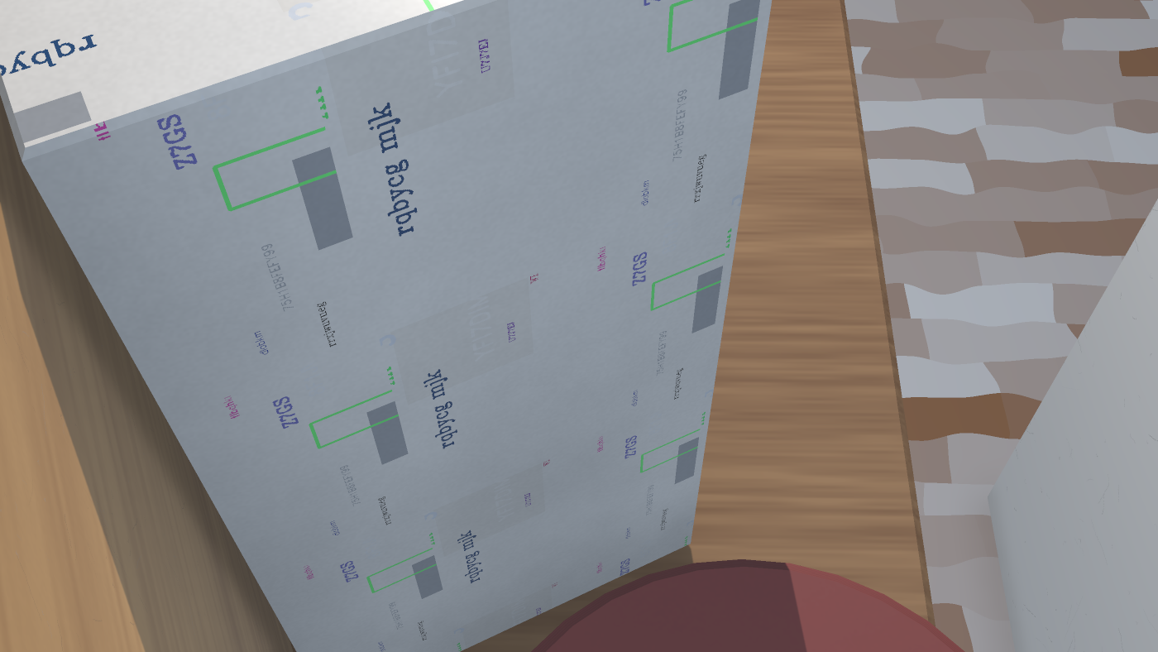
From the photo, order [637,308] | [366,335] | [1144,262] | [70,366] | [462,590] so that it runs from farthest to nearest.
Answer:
1. [1144,262]
2. [462,590]
3. [637,308]
4. [366,335]
5. [70,366]

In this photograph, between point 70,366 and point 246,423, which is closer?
point 70,366

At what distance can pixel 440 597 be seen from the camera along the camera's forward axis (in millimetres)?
253

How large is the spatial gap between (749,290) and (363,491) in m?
0.155

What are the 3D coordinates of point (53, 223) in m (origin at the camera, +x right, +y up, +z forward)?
(-0.065, 0.013, 0.158)

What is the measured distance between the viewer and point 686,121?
0.170 meters

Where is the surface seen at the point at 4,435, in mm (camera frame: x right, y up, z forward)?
(-46, -9, 101)

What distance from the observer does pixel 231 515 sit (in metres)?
0.194

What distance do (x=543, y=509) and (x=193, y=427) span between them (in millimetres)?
87

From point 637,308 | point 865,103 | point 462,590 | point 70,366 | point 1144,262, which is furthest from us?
point 865,103

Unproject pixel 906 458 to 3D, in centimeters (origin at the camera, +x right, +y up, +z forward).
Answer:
(7.9, -3.2, 30.7)

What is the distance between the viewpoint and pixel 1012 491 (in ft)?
3.521

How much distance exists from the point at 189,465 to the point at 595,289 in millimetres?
75

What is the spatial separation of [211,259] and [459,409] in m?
0.061

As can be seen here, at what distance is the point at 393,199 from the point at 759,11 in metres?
0.051

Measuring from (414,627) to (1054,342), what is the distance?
43.10 inches

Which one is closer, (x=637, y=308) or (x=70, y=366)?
(x=70, y=366)

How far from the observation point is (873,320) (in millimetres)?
329

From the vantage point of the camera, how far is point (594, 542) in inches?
10.52

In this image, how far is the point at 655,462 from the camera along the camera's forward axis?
250mm

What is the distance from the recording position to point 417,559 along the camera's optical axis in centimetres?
23.5

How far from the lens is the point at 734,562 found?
18.3 centimetres
